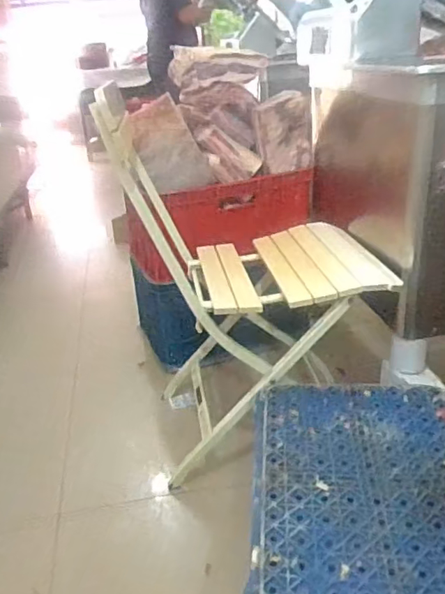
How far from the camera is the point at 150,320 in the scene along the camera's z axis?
1.722 metres

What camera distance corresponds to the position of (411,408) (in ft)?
3.050

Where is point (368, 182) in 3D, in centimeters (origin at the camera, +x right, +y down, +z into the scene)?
(40.7, -32.0, 148.2)

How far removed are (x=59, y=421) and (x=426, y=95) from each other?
113.1 cm

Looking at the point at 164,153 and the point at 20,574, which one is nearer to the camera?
the point at 20,574

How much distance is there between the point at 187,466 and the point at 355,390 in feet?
1.478

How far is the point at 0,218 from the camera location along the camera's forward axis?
2478 millimetres

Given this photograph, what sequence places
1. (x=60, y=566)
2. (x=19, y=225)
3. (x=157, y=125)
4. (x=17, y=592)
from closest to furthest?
(x=60, y=566), (x=17, y=592), (x=157, y=125), (x=19, y=225)

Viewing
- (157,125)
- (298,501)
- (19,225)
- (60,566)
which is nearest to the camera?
(298,501)

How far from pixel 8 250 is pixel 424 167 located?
80.86 inches

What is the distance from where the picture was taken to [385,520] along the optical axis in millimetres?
723

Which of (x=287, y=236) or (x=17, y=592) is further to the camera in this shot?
(x=287, y=236)

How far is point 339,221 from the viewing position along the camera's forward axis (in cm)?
153.5

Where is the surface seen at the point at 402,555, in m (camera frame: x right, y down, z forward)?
(0.224, 0.322, 0.675)

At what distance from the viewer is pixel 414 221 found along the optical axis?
1072mm

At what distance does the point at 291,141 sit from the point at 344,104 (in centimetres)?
17.6

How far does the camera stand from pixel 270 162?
1461 mm

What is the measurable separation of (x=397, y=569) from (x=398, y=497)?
0.116 meters

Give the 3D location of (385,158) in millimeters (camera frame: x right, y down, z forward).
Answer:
(441, -376, 1441)

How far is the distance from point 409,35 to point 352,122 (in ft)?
0.933

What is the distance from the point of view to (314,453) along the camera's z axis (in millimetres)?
841

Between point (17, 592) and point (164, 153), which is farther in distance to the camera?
point (164, 153)

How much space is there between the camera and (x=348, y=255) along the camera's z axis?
116.6 centimetres
